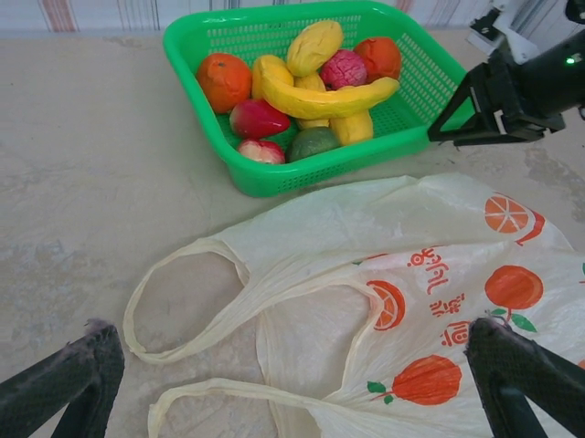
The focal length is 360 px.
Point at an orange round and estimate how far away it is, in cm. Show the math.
Location: (224, 77)
Endpoints: (211, 54), (239, 102)
Apparent span = √((239 - 211)² + (102 - 54)²) = 56 px
Physical span ≈ 6.9 cm
Depth = focal length · physical span / apparent span = 360 · 6.9 / 56 = 44.4 cm
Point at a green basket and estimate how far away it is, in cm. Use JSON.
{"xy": [249, 32], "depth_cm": 46.8}
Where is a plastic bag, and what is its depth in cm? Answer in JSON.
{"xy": [413, 257], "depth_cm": 36.2}
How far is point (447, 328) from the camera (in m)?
0.326
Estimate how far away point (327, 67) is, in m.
0.486
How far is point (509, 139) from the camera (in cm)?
34.9
